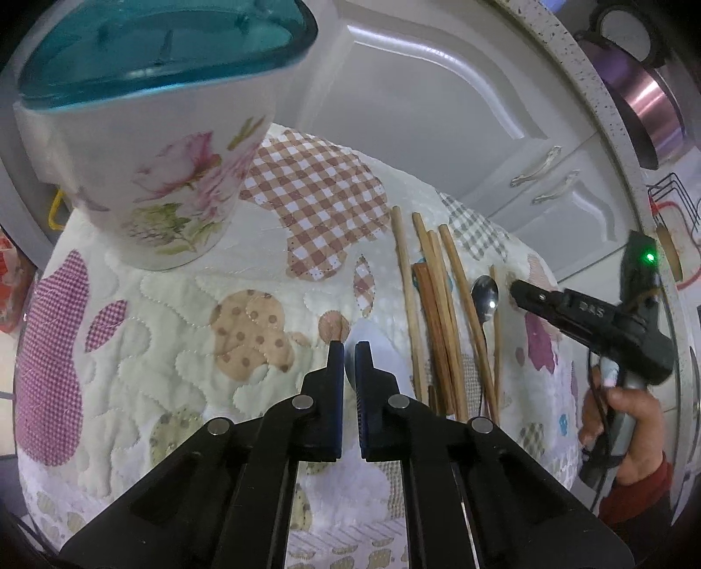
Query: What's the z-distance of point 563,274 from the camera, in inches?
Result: 23.3 in.
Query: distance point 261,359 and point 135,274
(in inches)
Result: 3.4 in.
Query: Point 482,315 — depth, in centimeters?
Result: 20.9 cm.
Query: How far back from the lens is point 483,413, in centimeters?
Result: 17.9 cm.
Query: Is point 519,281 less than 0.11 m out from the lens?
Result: No.
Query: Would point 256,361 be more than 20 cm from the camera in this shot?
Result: No.
